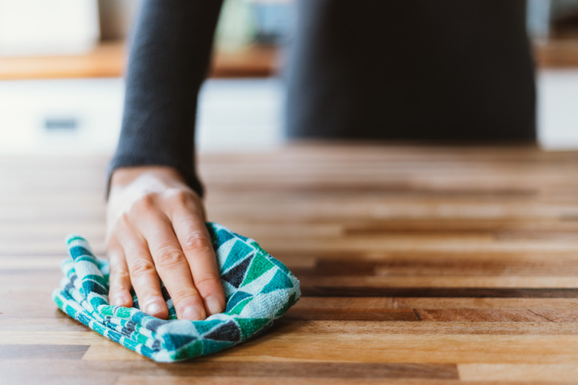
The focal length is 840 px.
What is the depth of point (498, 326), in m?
0.767
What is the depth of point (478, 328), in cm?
76.4
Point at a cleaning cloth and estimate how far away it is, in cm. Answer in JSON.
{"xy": [175, 336], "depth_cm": 70.8}
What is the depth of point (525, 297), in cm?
82.9
